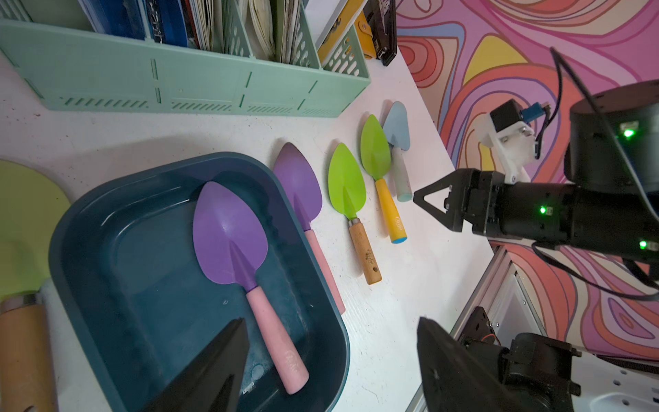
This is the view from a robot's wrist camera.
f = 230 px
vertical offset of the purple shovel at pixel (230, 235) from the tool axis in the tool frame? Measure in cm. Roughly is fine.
Down by 6cm.
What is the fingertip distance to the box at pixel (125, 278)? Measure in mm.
About 214mm.
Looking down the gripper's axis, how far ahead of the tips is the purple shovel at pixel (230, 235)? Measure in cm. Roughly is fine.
About 15cm.
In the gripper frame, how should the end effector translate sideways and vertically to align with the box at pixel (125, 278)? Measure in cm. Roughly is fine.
Left by 18cm; down by 6cm.
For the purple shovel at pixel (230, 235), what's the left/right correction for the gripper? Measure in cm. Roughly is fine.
Left by 11cm.
